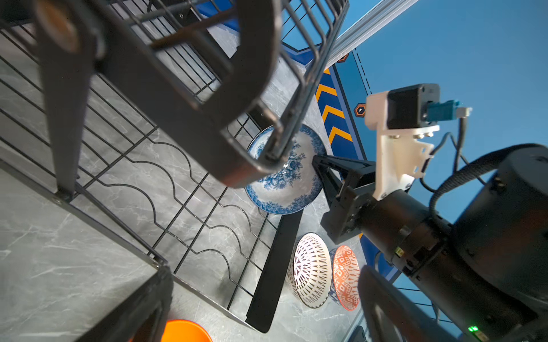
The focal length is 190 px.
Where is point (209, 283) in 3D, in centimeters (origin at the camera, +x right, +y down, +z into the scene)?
(-8.1, 15.3, 27.2)

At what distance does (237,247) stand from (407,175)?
254 millimetres

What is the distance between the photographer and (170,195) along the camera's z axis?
265 millimetres

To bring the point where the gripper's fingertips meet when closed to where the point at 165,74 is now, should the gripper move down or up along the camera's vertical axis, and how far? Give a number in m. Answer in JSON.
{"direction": "up", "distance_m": 0.069}

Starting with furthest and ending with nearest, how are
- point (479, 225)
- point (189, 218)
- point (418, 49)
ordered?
point (418, 49) > point (189, 218) > point (479, 225)

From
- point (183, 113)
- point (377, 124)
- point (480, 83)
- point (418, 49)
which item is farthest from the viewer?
point (418, 49)

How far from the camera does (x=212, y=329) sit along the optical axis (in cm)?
26.0

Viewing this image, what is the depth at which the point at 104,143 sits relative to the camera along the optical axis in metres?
0.230

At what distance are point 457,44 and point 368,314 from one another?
67.5 cm

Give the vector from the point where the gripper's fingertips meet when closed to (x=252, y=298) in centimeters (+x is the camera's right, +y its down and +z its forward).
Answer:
(-2.1, 13.4, 19.4)

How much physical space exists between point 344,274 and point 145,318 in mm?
490

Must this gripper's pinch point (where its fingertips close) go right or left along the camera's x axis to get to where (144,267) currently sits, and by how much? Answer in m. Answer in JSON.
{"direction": "left", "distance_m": 0.145}

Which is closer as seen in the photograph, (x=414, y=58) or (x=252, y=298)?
(x=252, y=298)

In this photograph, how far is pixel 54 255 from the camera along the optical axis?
185mm

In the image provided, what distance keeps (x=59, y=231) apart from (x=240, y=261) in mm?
220

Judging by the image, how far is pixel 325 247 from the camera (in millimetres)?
386

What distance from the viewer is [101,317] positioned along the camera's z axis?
195mm

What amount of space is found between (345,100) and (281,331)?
0.650 metres

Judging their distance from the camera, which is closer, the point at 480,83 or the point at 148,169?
the point at 148,169

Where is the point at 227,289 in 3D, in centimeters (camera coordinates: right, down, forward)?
(-5.9, 17.0, 28.7)

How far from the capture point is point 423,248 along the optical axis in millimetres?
155

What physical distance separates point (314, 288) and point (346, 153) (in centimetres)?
46.3

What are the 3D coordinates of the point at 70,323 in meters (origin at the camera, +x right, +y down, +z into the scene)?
(-0.186, 0.138, 0.181)

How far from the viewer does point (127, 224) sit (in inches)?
8.97

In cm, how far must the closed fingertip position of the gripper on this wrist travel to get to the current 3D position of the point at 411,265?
14.2

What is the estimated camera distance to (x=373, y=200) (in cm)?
19.0

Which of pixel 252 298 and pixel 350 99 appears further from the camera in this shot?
pixel 350 99
